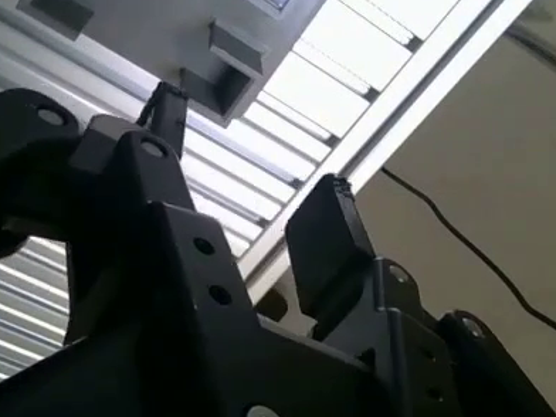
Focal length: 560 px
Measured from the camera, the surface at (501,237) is 151 cm away.
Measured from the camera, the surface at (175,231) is 8 cm away.
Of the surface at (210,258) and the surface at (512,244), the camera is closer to the surface at (210,258).
